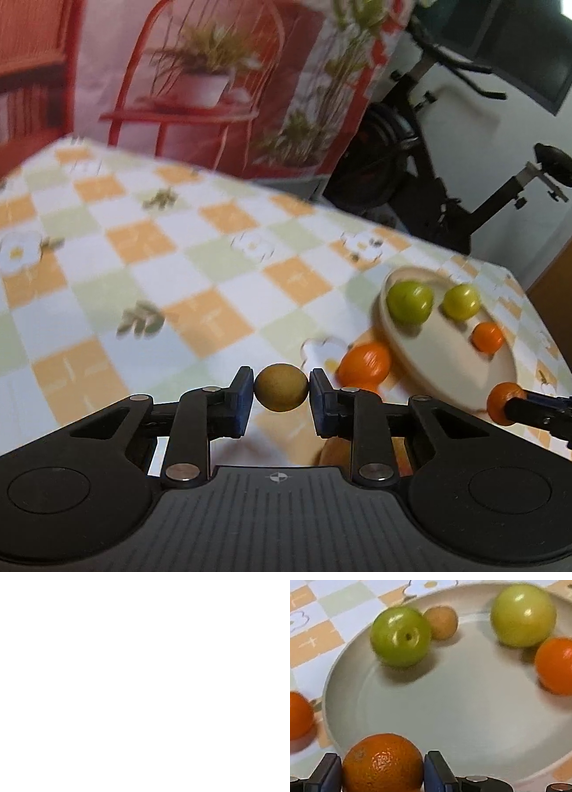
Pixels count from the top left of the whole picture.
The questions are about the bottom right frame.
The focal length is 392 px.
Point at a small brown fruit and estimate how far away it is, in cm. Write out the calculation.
Position in the image: (441, 623)
Opposite edges: (436, 605), (449, 638)
Apparent size = √((449 - 436)² + (638 - 605)²) = 35 px
True size ≈ 2.7 cm
Distance from the camera = focal length × true size / apparent size = 392 × 2.7 / 35 = 30.2 cm
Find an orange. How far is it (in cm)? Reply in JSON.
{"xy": [382, 773], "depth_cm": 13.8}
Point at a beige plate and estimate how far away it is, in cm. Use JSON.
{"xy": [469, 718], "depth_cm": 24.5}
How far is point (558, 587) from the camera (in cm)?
32.7
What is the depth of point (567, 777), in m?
0.194
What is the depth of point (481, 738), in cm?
23.1
